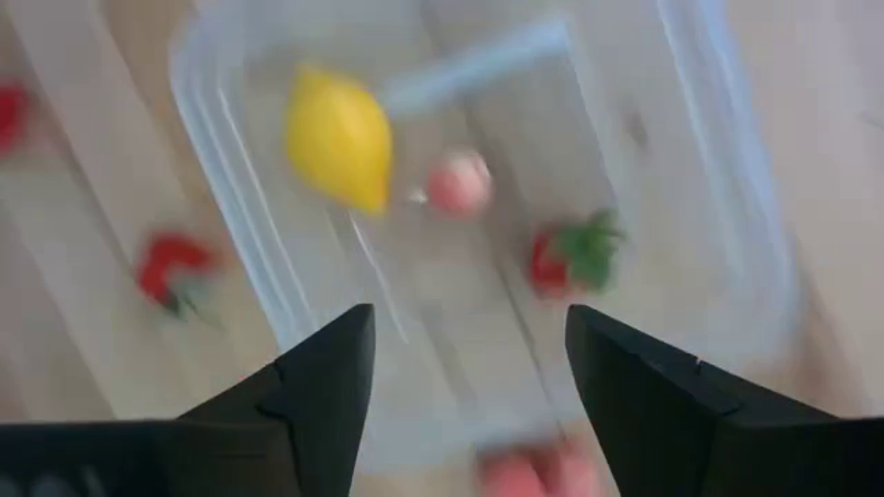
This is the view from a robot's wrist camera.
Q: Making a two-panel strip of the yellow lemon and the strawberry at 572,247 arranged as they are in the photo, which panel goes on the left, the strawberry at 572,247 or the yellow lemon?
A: The yellow lemon
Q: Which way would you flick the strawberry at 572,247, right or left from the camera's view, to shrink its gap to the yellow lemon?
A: Left
